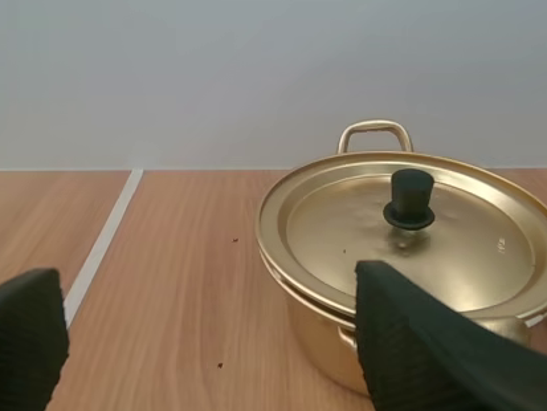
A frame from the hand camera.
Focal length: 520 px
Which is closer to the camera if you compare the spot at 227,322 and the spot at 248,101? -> the spot at 227,322
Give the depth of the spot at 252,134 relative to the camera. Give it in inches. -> It's 19.1 in away.
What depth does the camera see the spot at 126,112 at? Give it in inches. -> The spot at 126,112 sits about 18.8 in away.
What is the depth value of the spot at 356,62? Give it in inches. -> That's 17.7 in.
